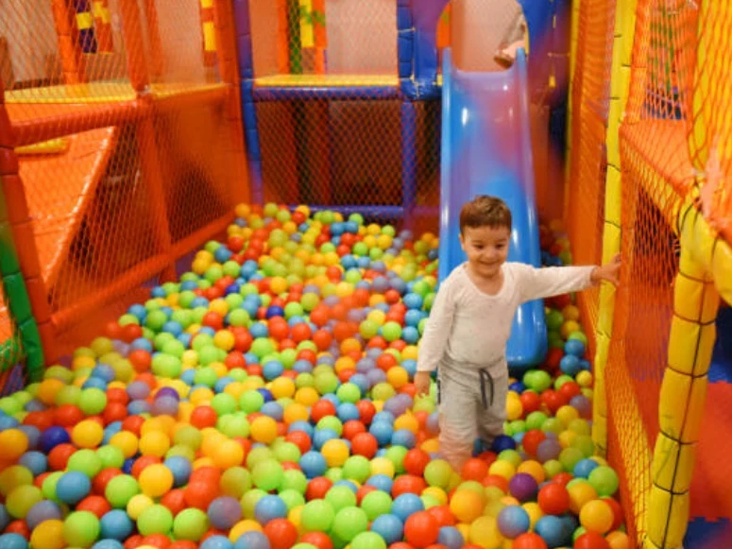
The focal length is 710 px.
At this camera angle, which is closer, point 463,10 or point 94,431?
point 94,431

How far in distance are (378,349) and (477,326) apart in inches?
38.2

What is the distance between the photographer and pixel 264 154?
5.17 metres

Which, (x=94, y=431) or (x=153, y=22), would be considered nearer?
(x=94, y=431)

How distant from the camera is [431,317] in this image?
2.23 meters

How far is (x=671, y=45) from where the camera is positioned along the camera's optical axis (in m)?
2.16

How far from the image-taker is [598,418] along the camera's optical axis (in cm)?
229

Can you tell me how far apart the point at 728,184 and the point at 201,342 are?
2539 mm

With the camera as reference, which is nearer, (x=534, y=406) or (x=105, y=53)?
(x=534, y=406)

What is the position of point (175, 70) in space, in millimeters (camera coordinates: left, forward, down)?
(1199, 4506, -1283)

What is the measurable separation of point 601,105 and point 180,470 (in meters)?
2.15

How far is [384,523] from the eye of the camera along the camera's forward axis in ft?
6.51

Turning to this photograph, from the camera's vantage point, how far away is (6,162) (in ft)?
8.19

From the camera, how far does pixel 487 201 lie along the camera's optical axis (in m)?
2.06

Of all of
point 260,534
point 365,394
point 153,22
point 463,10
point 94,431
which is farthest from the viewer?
point 463,10

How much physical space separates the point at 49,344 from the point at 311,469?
1182 mm

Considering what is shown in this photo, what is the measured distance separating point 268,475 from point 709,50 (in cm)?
166

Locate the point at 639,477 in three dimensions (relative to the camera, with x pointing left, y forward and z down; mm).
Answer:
(-691, 1773, 512)

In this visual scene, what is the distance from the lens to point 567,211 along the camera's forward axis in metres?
4.23

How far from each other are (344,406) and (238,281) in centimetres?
141

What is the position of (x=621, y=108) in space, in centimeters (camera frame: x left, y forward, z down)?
(-70, 194, -46)

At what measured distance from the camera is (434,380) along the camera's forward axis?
2865 mm

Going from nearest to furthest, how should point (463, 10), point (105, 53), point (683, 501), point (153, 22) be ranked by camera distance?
point (683, 501) < point (153, 22) < point (105, 53) < point (463, 10)
